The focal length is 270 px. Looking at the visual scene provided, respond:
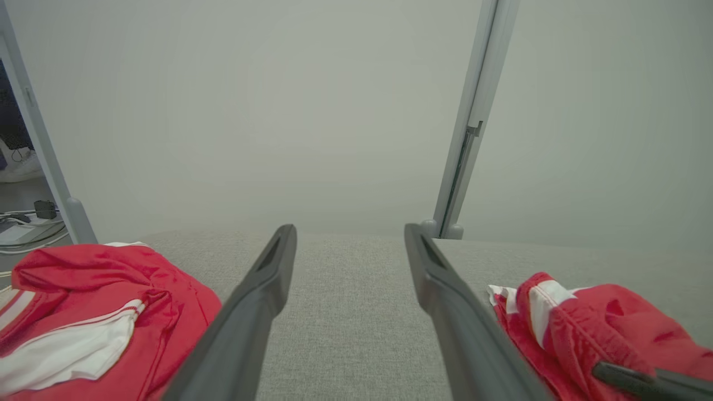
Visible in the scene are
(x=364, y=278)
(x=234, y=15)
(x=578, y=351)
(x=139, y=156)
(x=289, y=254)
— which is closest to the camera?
(x=289, y=254)

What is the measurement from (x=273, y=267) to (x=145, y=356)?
0.18 meters

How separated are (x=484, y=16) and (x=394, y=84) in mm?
213

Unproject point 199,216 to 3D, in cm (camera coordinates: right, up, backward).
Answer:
(-42.5, -1.0, -73.6)

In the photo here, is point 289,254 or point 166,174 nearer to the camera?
point 289,254

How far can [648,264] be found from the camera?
39.3cm

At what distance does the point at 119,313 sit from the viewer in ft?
0.64

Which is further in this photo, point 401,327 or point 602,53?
point 602,53

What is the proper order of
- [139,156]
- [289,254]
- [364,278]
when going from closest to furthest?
[289,254]
[364,278]
[139,156]

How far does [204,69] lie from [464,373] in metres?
0.71

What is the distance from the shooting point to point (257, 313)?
0.07 metres

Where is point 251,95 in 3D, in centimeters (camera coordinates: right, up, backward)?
(-23.1, 25.9, -59.8)

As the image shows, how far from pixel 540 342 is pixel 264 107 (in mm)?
629

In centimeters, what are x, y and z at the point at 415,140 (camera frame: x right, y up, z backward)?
(13.8, 17.1, -64.3)

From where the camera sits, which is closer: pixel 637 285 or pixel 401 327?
pixel 401 327

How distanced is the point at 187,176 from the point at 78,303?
1.673 ft

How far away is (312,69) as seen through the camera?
22.61 inches

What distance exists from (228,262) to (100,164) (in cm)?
62.1

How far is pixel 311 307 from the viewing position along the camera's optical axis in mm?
266

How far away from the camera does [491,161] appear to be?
0.65m

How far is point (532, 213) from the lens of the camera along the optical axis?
27.90 inches

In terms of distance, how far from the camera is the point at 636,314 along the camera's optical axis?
22.1cm

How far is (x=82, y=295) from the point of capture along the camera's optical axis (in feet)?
0.80
